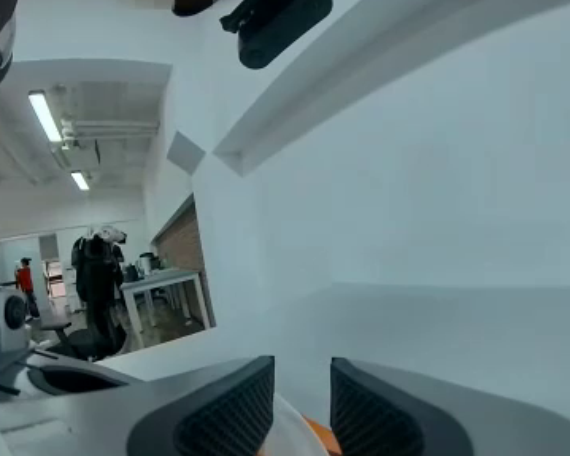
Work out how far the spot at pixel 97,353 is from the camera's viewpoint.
1351 mm.
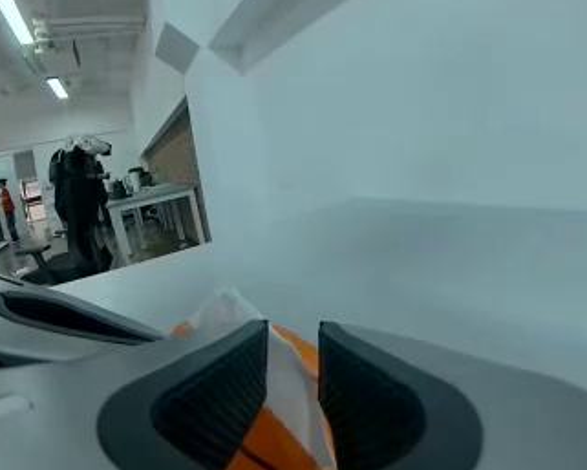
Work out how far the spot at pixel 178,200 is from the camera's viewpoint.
3338 mm.
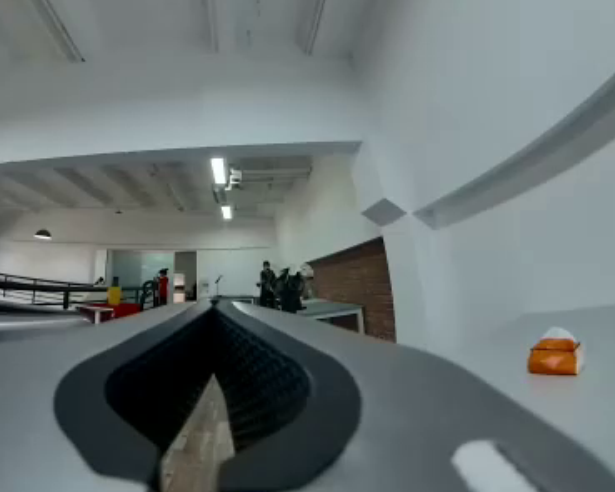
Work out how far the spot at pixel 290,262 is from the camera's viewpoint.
6230 mm.
